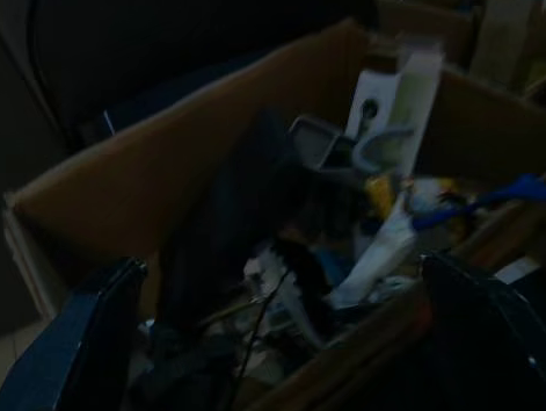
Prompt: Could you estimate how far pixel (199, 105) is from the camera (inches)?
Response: 20.2 in.

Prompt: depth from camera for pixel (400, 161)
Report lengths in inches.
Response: 21.0 in from the camera.

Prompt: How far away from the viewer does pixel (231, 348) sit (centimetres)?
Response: Depth: 40.2 cm.

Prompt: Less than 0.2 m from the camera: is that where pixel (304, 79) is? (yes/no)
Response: No.

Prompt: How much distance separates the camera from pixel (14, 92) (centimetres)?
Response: I'd say 72.3 cm.

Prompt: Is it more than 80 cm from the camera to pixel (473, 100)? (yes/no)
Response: No.

